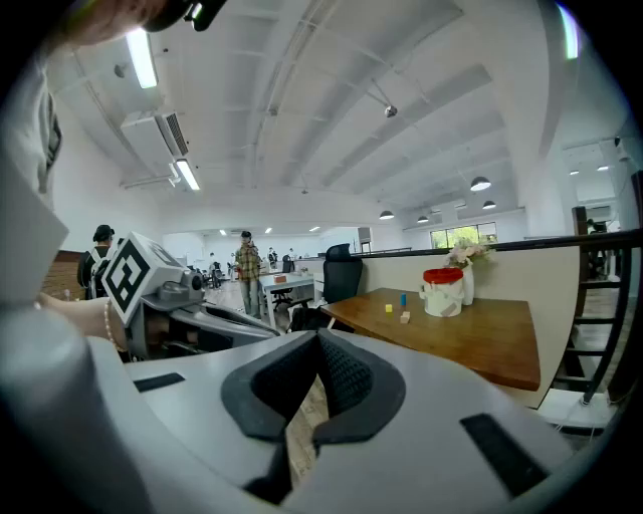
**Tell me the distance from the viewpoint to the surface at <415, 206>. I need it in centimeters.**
about 562.6cm

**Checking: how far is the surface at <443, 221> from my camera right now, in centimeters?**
about 487.6cm

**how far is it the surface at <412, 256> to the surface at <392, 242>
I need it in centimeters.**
about 553.7cm

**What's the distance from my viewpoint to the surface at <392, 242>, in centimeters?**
about 595.4cm

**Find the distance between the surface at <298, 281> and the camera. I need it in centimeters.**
about 202.7cm

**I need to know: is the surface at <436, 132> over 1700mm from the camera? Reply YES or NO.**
YES

